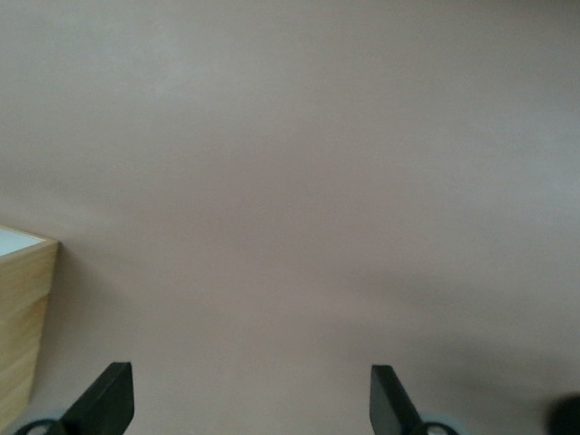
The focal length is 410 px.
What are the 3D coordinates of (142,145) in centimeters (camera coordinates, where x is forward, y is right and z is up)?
(49.5, -18.1, 8.8)

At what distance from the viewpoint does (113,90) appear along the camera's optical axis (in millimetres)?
485

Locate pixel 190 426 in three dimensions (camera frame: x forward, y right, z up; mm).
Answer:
(558, -140, -295)

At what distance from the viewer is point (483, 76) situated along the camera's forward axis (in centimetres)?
47.4

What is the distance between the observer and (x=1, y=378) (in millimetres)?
472

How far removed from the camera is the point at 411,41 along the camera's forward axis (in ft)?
1.54

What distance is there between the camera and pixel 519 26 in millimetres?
464

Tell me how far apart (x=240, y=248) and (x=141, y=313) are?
0.16 m

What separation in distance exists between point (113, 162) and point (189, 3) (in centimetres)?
20.9

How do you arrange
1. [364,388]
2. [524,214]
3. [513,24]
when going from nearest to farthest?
[513,24]
[524,214]
[364,388]

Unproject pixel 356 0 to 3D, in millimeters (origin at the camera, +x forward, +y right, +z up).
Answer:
(463, 76, 246)

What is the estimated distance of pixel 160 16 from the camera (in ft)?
1.54

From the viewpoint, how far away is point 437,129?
19.07 inches

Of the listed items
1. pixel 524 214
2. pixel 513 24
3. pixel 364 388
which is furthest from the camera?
pixel 364 388

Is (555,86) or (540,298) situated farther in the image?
(540,298)

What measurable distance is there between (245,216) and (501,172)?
1.038ft

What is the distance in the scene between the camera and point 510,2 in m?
0.46

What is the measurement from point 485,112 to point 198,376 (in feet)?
1.64

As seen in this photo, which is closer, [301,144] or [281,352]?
[301,144]

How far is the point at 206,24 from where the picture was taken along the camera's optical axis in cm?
47.0

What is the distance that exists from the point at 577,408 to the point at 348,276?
0.34 m

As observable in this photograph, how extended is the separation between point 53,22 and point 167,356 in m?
0.44
